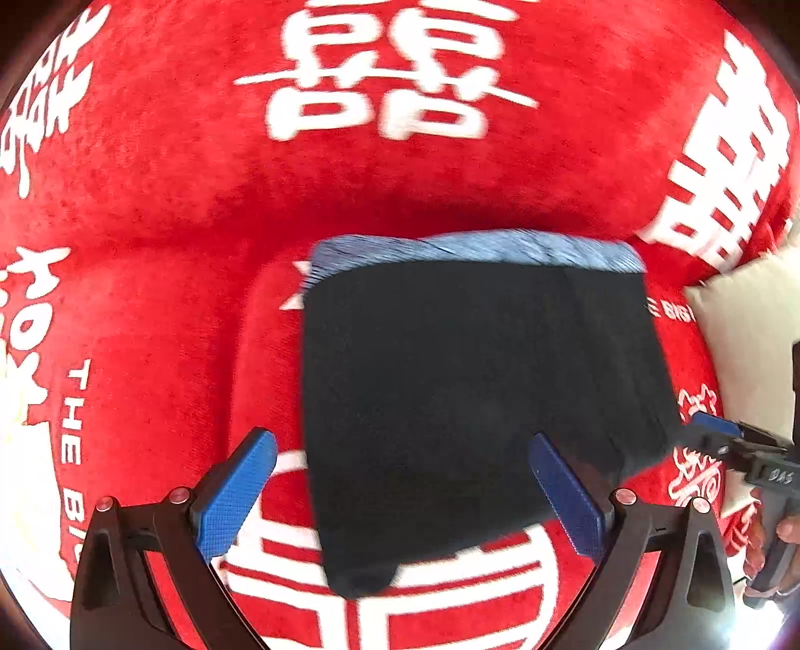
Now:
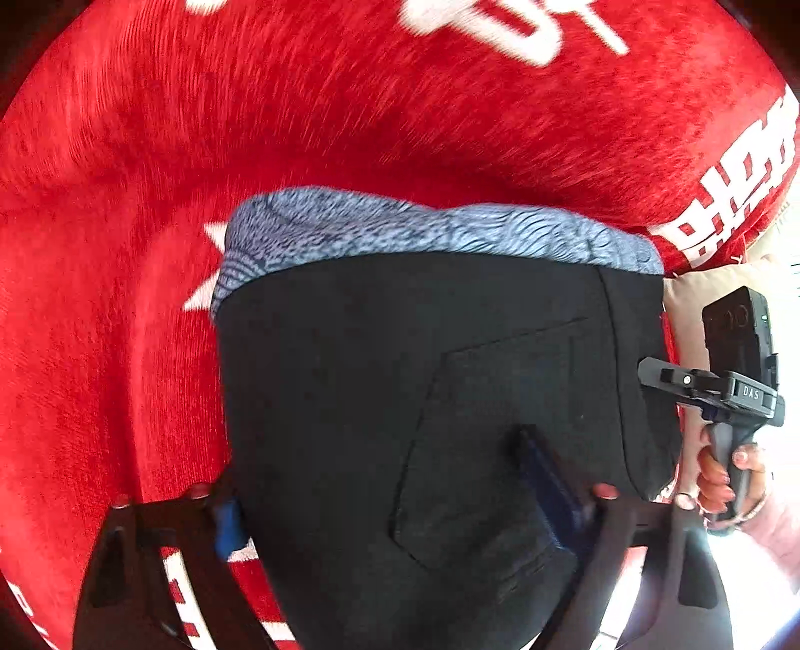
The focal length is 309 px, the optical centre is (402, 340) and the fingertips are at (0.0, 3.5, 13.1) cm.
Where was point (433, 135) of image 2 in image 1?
[424, 196]
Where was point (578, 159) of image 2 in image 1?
[533, 191]
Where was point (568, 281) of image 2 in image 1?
[528, 277]
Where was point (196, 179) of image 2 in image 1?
[289, 233]
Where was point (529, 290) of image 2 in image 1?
[490, 282]
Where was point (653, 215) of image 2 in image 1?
[633, 222]
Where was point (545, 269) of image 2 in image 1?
[505, 269]
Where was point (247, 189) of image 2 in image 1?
[320, 239]
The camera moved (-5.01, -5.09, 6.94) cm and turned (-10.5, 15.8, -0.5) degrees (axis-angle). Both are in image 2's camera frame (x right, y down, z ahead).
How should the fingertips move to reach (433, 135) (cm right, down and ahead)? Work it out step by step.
Same point in image 1: (424, 196)
Lens distortion: large, but it has little effect on this depth
With the camera's turn undone = (424, 196) rotated by (10.5, -15.8, 0.5) degrees = (337, 116)
Disparity in x = 337 - 433 = -96 px
Pixels from centre = 337 - 402 = -65 px
Depth = (focal length * move right - pixels from centre * move ahead) / disparity = (309 * (-5.01) - (-65) * 6.94) / (-96) = (-1548.09 - (-451.1)) / (-96) = -1096.99 / (-96) = 11.4 cm
Right of the camera: about 1.4 cm
Down from the camera: about -9.0 cm
From the fingertips = (right, down, depth) - fingertips = (1.4, -9.0, 11.4) - (0.0, 3.5, 13.1) = (1.4, -12.5, -1.7) cm
Between the fingers? no
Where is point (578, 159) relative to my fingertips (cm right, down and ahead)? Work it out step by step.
Same point in image 1: (533, 191)
Lens distortion: too large to triangulate
Depth by eye: about 13.1 cm
Right of the camera: about 10.0 cm
Down from the camera: about -10.2 cm
From the fingertips = (right, down, depth) - fingertips = (10.0, -10.2, 13.1) - (0.0, 3.5, 13.1) = (10.0, -13.7, 0.0) cm
Between the fingers? no
